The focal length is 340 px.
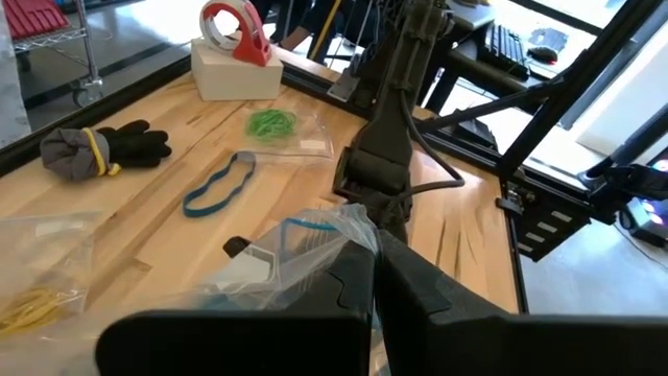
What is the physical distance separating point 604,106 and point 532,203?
3.001 m

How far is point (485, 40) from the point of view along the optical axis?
3.685ft

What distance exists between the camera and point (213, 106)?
0.662 m

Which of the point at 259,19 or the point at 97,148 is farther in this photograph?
the point at 259,19

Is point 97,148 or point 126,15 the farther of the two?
point 126,15

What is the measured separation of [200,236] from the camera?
0.449 metres

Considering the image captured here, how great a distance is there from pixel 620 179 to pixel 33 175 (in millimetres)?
1027

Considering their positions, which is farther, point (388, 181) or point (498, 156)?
point (498, 156)

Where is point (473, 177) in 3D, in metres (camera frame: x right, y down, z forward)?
(0.303, -0.032, 0.748)

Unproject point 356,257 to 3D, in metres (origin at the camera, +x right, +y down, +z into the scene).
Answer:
(0.005, 0.016, 0.084)

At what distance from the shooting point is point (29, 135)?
1.488 ft

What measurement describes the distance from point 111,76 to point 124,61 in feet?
0.756

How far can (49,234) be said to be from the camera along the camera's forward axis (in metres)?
0.392

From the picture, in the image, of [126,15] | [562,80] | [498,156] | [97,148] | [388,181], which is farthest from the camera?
[126,15]

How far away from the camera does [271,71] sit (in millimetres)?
685

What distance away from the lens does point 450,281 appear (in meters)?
0.071

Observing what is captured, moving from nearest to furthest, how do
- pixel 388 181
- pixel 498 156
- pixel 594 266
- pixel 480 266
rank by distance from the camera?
pixel 388 181 < pixel 480 266 < pixel 498 156 < pixel 594 266

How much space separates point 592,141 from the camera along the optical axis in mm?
3088

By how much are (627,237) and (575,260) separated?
605 millimetres

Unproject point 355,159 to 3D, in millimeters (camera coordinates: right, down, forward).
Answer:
(20, -35, 367)

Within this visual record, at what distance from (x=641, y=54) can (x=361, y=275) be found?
376.3cm

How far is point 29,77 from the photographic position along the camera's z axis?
70.28 inches

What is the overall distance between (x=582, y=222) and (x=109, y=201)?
922 mm
